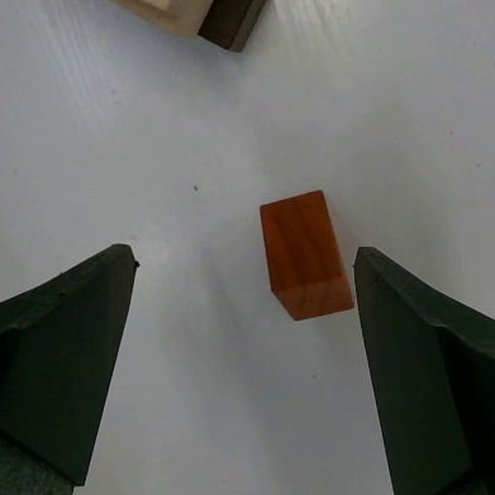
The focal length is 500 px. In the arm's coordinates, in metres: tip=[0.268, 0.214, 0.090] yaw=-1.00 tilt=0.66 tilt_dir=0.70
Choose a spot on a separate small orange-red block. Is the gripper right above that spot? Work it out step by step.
Separate small orange-red block: pixel (305, 253)
Where the gripper would land: (267, 199)
Gap right in the picture ≈ 0.018 m
Gap up in the picture ≈ -0.018 m
Picture right, in the arm's axes = (cos(yaw), sin(yaw)) = (cos(-1.00), sin(-1.00)) = (0.540, -0.841)
Picture up, in the arm's axes = (-sin(yaw), cos(yaw)) = (0.841, 0.540)
Move = gap right · picture right + gap up · picture up = 0.018 · (0.540, -0.841) + (-0.018) · (0.841, 0.540) = (-0.005, -0.025) m
Target = tip + move = (0.268, 0.214) + (-0.005, -0.025) = (0.263, 0.189) m
Length of the move = √((-0.005)² + (-0.025)²) = 0.025 m
Lined up (within 0.02 m)? 0.025 ≥ 0.02, so no
